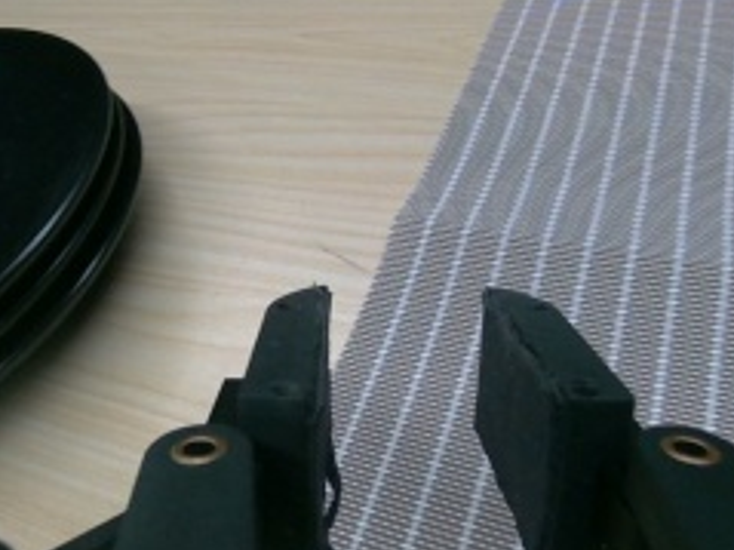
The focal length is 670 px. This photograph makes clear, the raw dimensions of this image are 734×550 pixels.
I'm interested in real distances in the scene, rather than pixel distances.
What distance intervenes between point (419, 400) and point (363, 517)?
3.7 cm

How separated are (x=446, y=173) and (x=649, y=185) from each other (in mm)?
70

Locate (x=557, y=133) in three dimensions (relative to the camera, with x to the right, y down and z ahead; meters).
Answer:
(0.072, -0.053, 0.256)

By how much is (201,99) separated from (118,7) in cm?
13.0

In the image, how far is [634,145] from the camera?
0.244 metres

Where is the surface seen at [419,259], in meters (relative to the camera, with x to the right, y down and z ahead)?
(0.017, -0.005, 0.224)

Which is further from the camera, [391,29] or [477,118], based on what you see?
[391,29]

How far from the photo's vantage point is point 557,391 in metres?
0.074

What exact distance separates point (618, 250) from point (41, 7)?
1.236 ft

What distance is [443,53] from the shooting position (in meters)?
0.304

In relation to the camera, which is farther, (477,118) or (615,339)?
(477,118)

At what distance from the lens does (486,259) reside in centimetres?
21.9

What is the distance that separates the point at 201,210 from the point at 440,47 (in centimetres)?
13.4

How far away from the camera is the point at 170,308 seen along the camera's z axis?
0.747 feet

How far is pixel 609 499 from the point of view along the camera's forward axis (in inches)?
2.95

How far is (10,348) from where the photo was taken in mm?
189

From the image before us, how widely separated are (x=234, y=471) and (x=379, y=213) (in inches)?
7.17

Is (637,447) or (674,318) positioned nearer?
(637,447)

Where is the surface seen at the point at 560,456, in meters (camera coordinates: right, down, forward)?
(0.021, 0.020, 0.074)

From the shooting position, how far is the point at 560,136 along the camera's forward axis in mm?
254

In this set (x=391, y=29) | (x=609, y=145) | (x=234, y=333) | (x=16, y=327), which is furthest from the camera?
(x=391, y=29)

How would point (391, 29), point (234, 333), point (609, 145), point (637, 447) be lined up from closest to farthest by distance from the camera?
point (637, 447), point (234, 333), point (609, 145), point (391, 29)

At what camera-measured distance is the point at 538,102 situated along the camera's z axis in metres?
0.270
